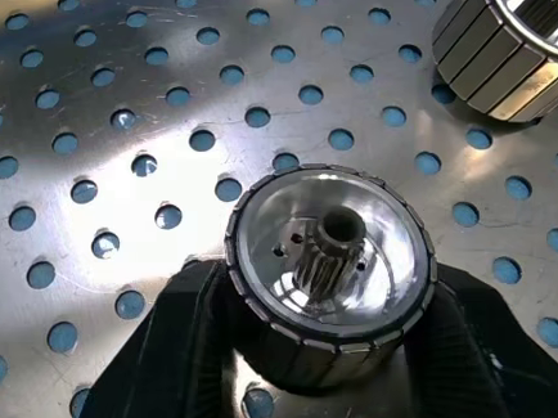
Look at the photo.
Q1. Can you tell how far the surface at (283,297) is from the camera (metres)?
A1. around 0.084 metres

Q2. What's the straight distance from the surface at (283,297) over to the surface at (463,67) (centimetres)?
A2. around 7.5 centimetres

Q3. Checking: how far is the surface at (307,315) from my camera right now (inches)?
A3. around 3.4 inches

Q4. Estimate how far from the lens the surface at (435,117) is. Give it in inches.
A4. around 5.1 inches

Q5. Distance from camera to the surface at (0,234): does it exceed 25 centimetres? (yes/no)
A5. no

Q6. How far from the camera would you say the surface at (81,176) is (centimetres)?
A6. around 11.6 centimetres

